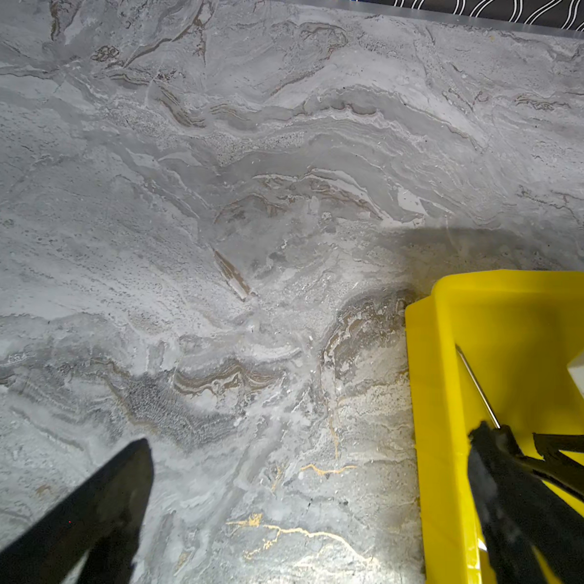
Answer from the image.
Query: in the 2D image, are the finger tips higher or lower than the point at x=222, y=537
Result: The finger tips are higher in the 2D image.
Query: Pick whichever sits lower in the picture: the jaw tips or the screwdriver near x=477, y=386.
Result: The jaw tips are lower in the picture.
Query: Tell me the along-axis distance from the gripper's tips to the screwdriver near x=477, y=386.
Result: 15.7 cm more.
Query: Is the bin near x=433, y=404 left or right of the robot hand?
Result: Right for the bin near x=433, y=404.
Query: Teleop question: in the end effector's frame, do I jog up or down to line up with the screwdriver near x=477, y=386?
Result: Go down.
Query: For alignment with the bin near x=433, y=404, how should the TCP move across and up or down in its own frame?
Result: It's 8.5 cm right and 9.2 cm down in the gripper's frame.
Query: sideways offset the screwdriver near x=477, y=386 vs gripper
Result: About 14.4 cm right, I think.
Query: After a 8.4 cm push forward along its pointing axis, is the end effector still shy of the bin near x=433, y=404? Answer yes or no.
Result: Yes
